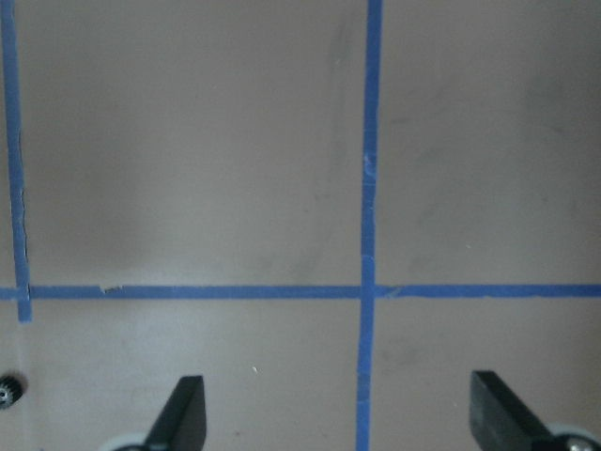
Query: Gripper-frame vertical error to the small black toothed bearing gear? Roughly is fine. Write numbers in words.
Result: Down three inches.
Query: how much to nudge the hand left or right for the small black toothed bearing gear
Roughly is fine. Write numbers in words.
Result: Left nine inches.
